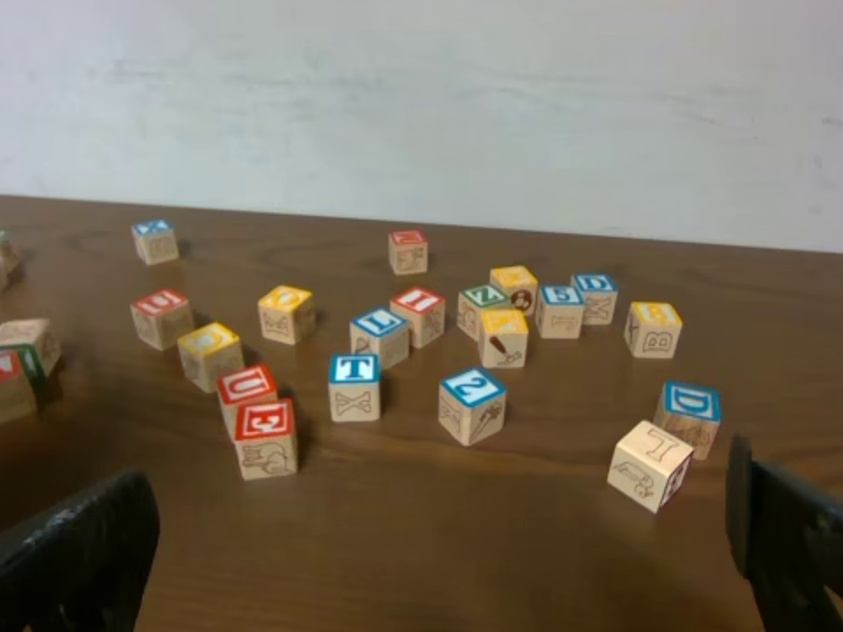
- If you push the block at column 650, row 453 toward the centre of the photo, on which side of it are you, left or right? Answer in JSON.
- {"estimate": "right"}
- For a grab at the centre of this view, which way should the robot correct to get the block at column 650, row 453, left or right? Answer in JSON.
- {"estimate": "right"}
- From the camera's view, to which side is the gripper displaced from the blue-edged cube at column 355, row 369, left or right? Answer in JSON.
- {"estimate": "right"}
